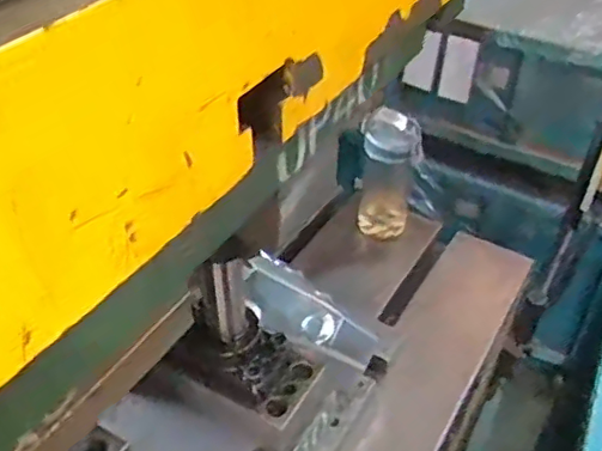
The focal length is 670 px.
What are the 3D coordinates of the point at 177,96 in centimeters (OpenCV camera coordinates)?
(-4.2, -4.4, 23.2)

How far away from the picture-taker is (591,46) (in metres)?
1.65

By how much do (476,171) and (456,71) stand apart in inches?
11.25

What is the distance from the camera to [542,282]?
0.91 meters

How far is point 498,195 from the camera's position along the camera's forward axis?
73.52 inches

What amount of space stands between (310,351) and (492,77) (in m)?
1.21

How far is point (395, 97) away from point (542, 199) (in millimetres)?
481

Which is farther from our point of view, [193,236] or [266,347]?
[266,347]

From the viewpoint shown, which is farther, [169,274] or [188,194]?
[169,274]

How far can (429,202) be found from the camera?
6.405 ft

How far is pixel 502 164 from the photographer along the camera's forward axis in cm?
182.8

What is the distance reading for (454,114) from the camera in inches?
72.23

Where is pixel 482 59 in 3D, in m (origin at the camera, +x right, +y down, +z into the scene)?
(0.461, -0.422, 1.695)

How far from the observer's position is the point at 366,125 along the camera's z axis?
2.815 feet

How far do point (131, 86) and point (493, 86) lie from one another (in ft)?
5.37

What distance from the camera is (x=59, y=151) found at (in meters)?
0.20

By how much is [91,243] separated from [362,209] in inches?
28.78

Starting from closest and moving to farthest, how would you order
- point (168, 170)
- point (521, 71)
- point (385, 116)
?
point (168, 170) < point (385, 116) < point (521, 71)

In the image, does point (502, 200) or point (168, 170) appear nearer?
point (168, 170)

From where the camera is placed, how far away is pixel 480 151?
1846 millimetres

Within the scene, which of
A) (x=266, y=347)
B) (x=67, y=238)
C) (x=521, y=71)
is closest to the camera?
(x=67, y=238)

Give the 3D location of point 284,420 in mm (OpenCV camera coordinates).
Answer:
(-13, 153, 527)
